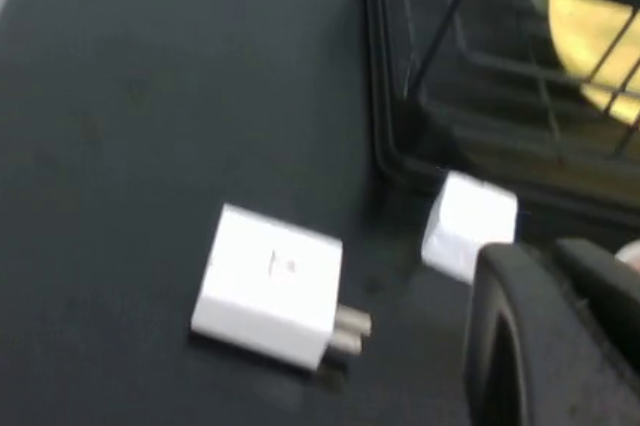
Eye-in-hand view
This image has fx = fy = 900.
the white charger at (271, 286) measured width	7.4 centimetres
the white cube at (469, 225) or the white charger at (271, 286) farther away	the white cube
